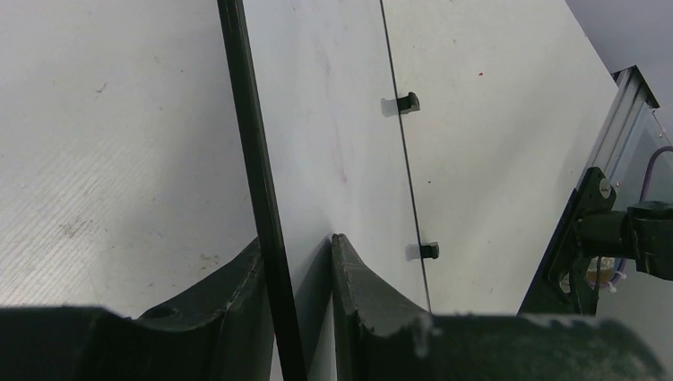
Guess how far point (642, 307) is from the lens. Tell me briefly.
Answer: Looks like 634 mm.
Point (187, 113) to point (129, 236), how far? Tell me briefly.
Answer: Roughly 105 mm in a straight line.
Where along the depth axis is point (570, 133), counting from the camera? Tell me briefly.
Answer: About 564 mm.
